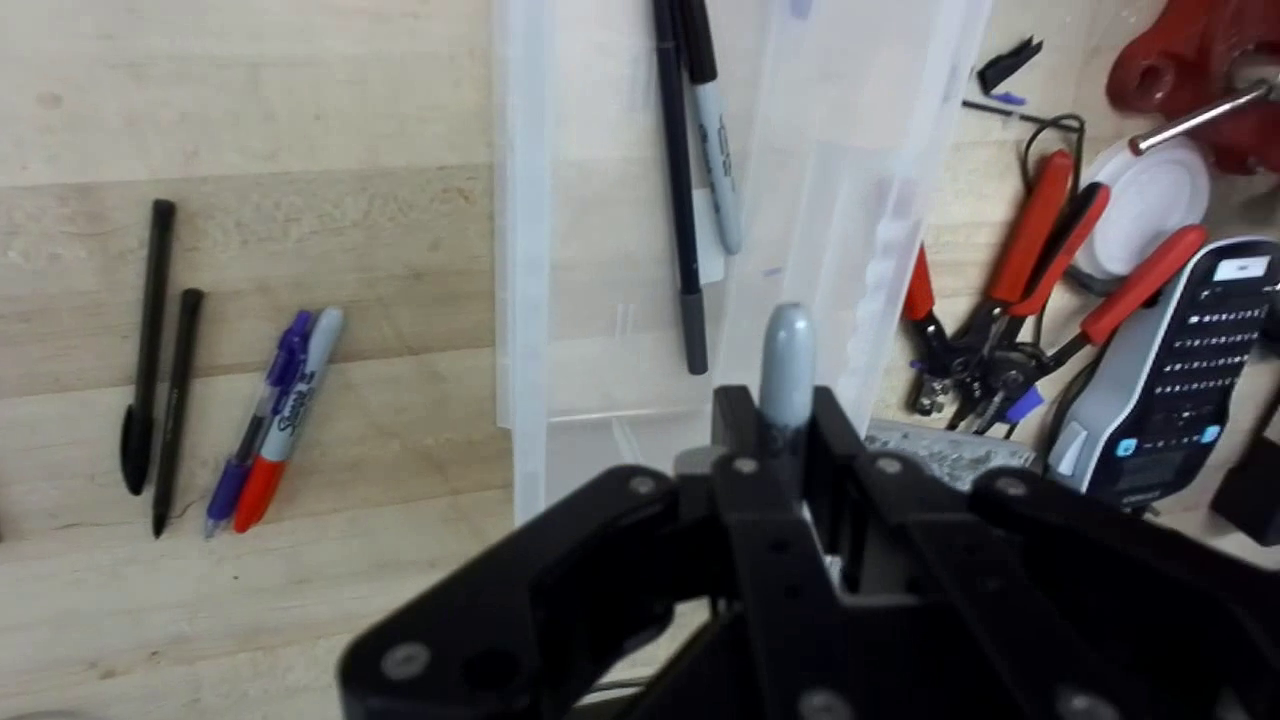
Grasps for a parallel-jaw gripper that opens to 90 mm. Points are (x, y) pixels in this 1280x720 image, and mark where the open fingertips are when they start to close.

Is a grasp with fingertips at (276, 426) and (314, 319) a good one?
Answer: No

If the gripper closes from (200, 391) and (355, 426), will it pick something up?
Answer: Yes

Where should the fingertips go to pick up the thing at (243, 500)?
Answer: [[211, 406], [336, 440]]

